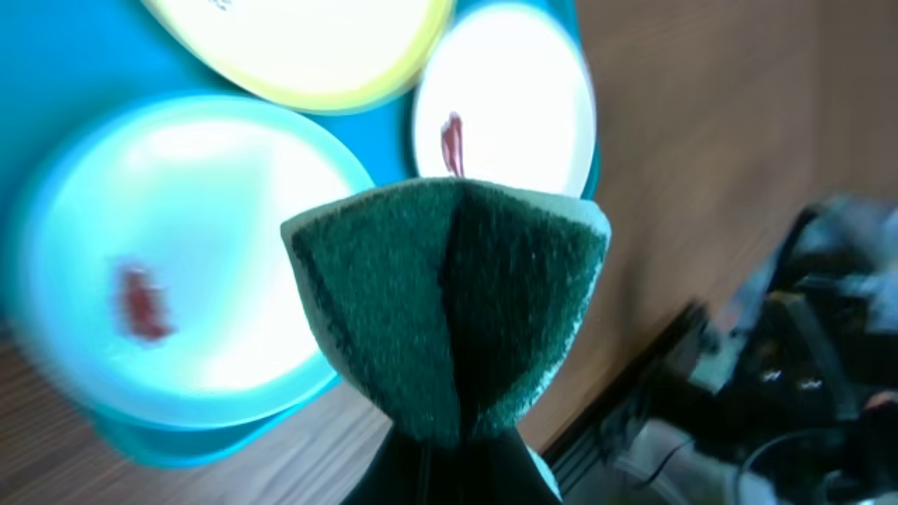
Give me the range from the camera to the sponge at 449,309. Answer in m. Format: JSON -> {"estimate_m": 0.073}
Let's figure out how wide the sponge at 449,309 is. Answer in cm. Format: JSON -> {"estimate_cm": 4.6}
